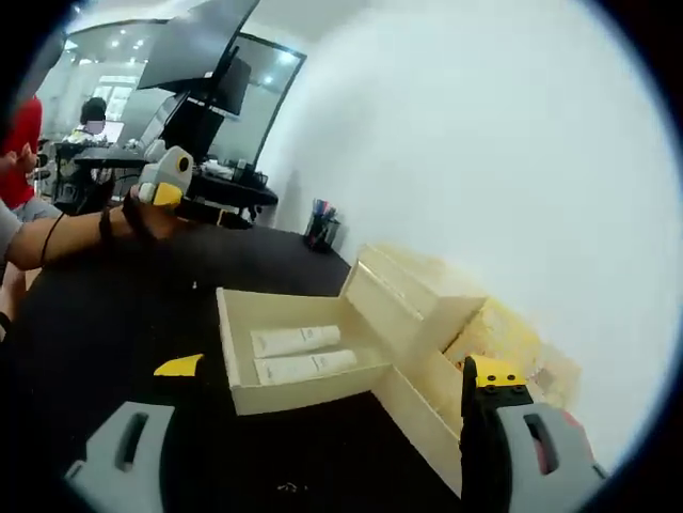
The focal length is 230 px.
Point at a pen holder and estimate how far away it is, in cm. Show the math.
Location: (321, 232)
Endpoints: (307, 228), (334, 238)
Apparent size = √((334 - 307)² + (238 - 228)²) = 29 px
Physical size ≈ 8.7 cm
Distance from the camera = focal length · physical size / apparent size = 230 · 8.7 / 29 = 69.0 cm
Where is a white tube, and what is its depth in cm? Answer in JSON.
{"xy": [275, 342], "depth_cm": 24.6}
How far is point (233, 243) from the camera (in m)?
0.476
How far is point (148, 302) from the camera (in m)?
0.203
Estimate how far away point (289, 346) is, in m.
0.246
